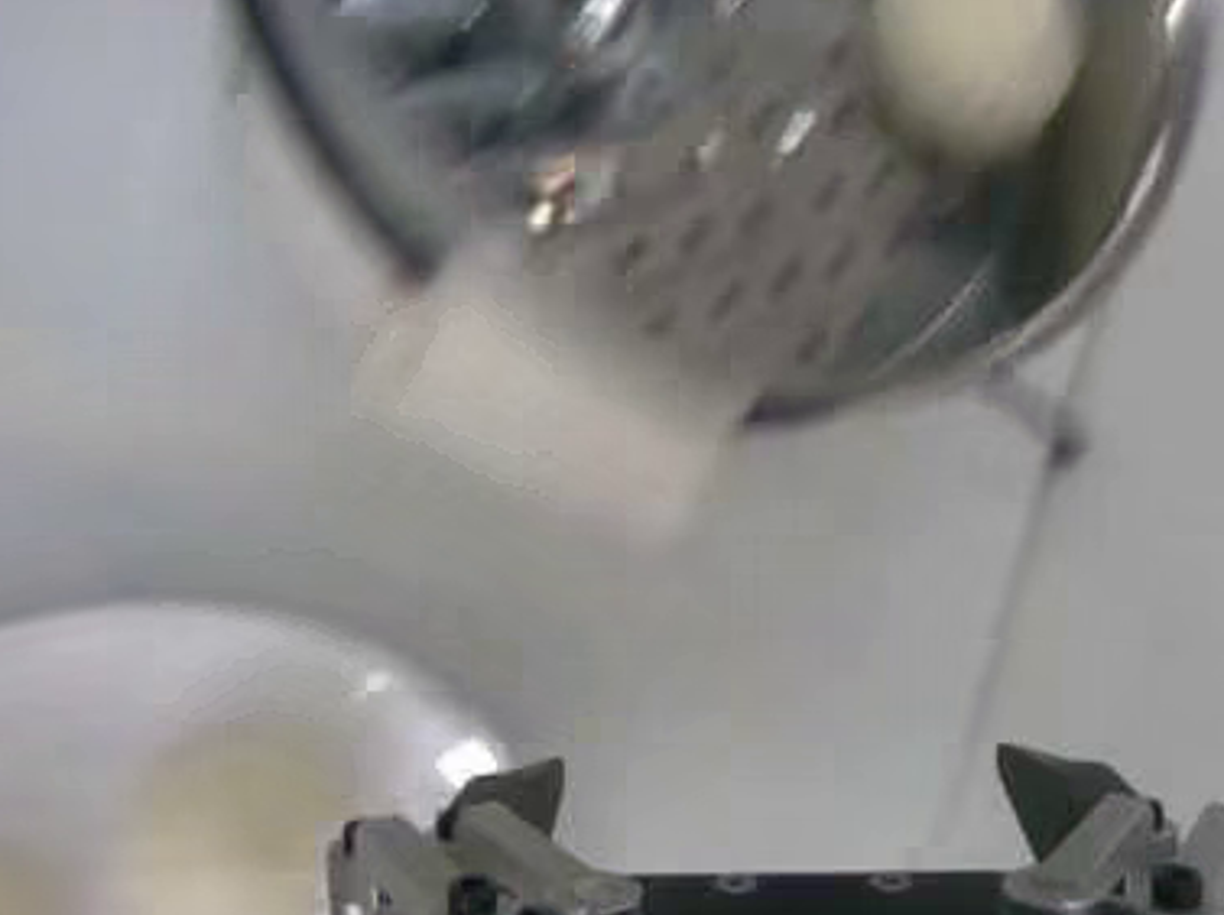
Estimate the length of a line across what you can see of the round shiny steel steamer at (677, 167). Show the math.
True span ≈ 25.7 cm
Edge pixels: (319, 167), (1176, 167)
Apparent span = 1176 − 319 = 857 px
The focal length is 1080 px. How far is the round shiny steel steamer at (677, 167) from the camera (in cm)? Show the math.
Depth = focal length × true span ÷ apparent span = 1080 × 25.7 ÷ 857 = 32.4 cm
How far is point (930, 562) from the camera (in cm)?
54.1
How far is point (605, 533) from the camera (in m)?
0.47
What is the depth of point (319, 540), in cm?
41.3
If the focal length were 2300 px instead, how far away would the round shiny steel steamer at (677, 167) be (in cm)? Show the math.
Depth = focal length × true span ÷ apparent span = 2300 × 25.7 ÷ 857 = 69.0 cm
